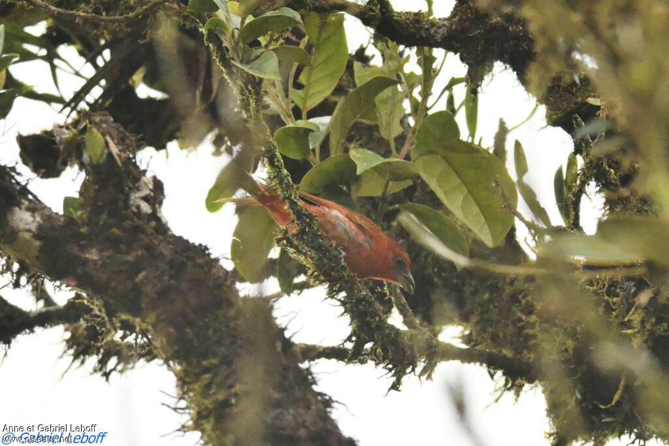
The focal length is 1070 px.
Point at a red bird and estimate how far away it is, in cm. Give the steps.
Position in the image: (343, 233)
Edge pixels: (240, 178), (413, 277)
Apparent size = sqrt((413 - 240)^2 + (277 - 178)^2) = 199 px
Actual size ≈ 17.3 cm
Distance = focal length * actual size / apparent size = 1070 * 17.3 / 199 = 93.0 cm
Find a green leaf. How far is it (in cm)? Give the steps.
Position in the image: (323, 59)
Edge pixels: (305, 113), (333, 16)
Apparent size = sqrt((333 - 305)^2 + (113 - 16)^2) = 101 px
Actual size ≈ 8.5 cm
Distance = focal length * actual size / apparent size = 1070 * 8.5 / 101 = 90.0 cm
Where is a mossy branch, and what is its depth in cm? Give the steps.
Position in the image: (330, 256)
Edge pixels: (204, 36), (411, 371)
Apparent size = sqrt((411 - 204)^2 + (371 - 36)^2) = 394 px
Actual size ≈ 28.9 cm
Distance = focal length * actual size / apparent size = 1070 * 28.9 / 394 = 78.5 cm
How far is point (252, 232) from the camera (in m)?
0.914
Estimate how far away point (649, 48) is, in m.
0.442
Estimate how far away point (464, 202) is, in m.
0.894
